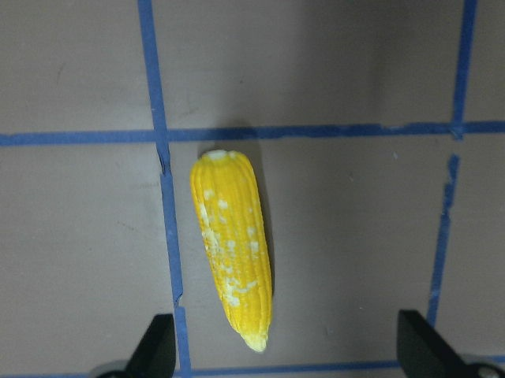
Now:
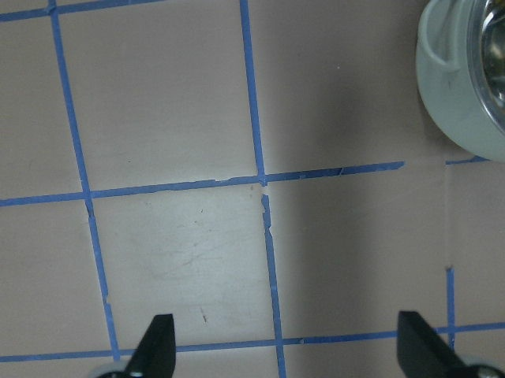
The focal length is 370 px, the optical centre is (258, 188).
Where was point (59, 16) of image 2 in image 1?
out of view
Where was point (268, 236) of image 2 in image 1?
[444, 220]
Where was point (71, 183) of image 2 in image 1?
[134, 112]
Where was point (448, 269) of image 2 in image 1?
out of view
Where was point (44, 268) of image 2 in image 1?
[80, 248]
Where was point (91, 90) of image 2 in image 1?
out of view
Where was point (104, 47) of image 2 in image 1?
out of view
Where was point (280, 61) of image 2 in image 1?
out of view
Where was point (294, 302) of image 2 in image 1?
[453, 306]
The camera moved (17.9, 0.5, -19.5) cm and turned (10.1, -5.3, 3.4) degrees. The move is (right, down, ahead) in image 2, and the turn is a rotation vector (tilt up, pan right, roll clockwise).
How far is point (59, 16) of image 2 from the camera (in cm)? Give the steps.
Match in image 1: out of view, so can't triangulate
Estimated depth ≈ 44.6 cm
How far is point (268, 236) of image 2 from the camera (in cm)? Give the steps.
Match in image 1: (444, 220)
Lens distortion: small
Without the rotation = (444, 220) rotated by (-10.1, 5.3, -3.4) degrees = (499, 278)
Parallax in x = 499 - 268 = 231 px
Pixels from centre = 499 - 258 = 241 px
Depth = (focal length · move right - pixels from centre · move ahead) / parallax = (370 · 17.9 - 241 · (-19.5)) / 231 = (6623 - (-4699.5)) / 231 = 11322.5 / 231 = 49.0 cm
